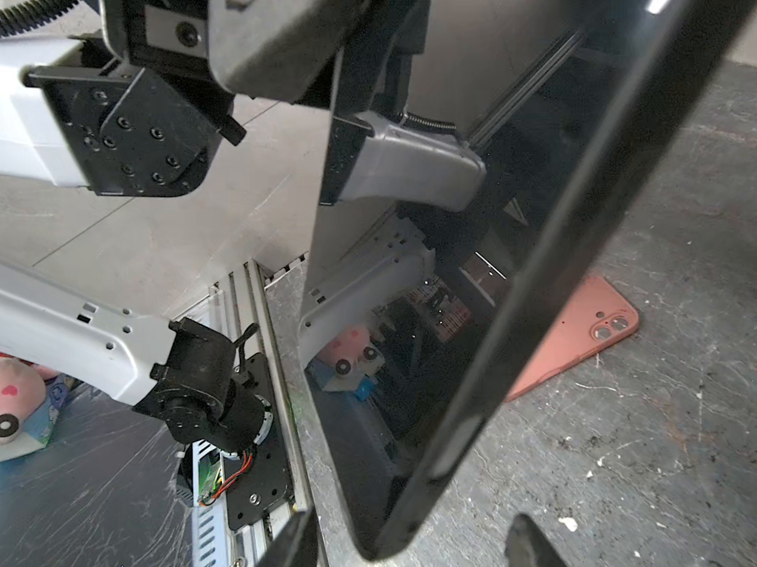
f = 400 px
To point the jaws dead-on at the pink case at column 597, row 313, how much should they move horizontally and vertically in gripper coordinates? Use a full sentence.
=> To center the pink case at column 597, row 313 on the tool axis, the gripper moves 18.6 cm right and 10.0 cm down.
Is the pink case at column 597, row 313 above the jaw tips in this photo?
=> Yes.
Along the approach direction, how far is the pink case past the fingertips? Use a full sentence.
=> The axial distance from the jaws to the pink case is 28.2 cm.
